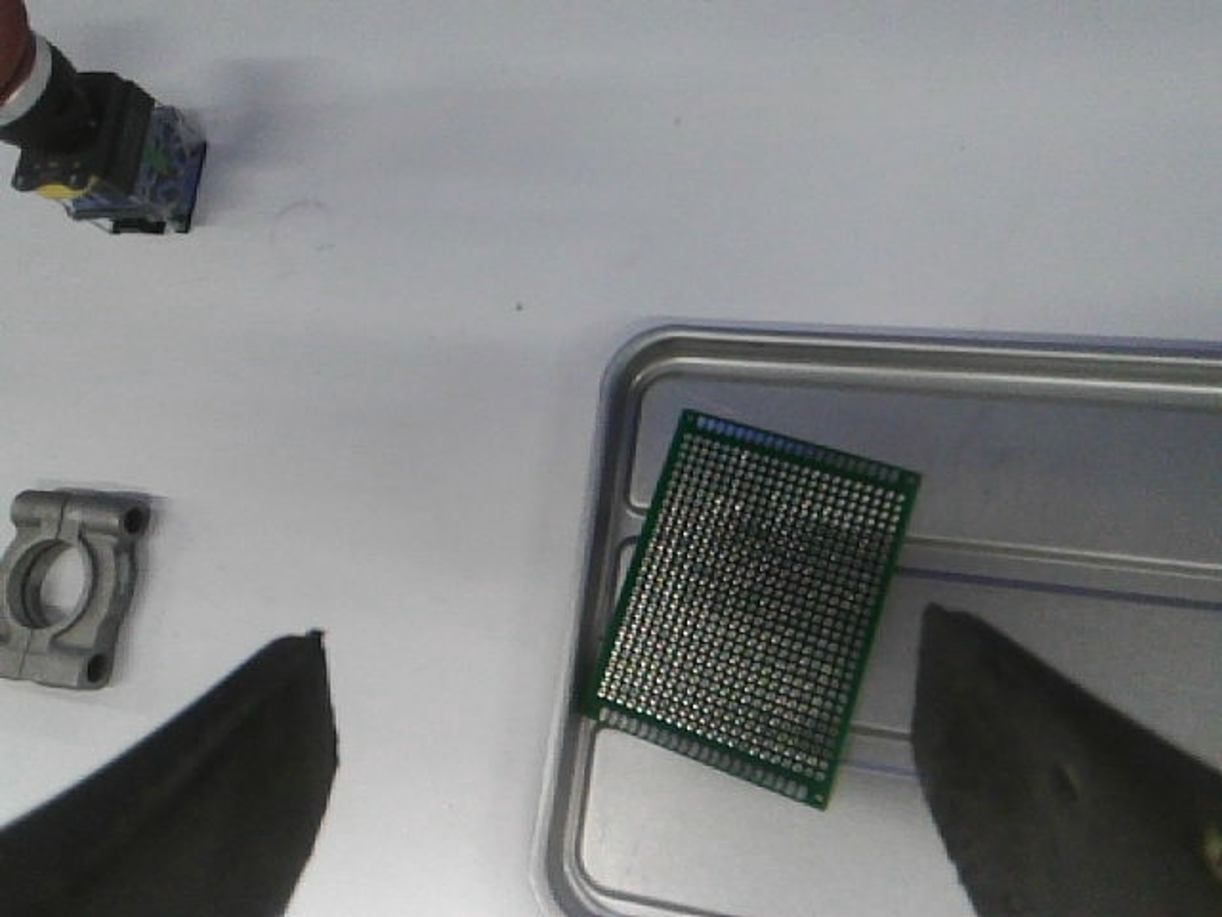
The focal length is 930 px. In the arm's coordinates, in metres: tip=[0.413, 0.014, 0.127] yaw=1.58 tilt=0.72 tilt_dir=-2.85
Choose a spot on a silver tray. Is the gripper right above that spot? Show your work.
Silver tray: at (1066, 524)
Spot straight below the gripper: (733, 716)
Gap right in the picture ≈ 0.076 m
Gap up in the picture ≈ 0.038 m
Picture right, in the arm's axes = (cos(yaw), sin(yaw)) = (cos(1.58), sin(1.58)) = (-0.009, 1.000)
Picture up, in the arm's axes = (-sin(yaw), cos(yaw)) = (-1.000, -0.009)
Move = gap right * picture right + gap up * picture up = 0.076 * (-0.009, 1.000) + 0.038 * (-1.000, -0.009) = (-0.039, 0.076) m
New position = tip + move = (0.413, 0.014) + (-0.039, 0.076) = (0.374, 0.090) m
Distance to move = sqrt((-0.039)^2 + 0.076^2) = 0.085 m
Lined up (within 0.02 m)? 0.085 >= 0.02, so no
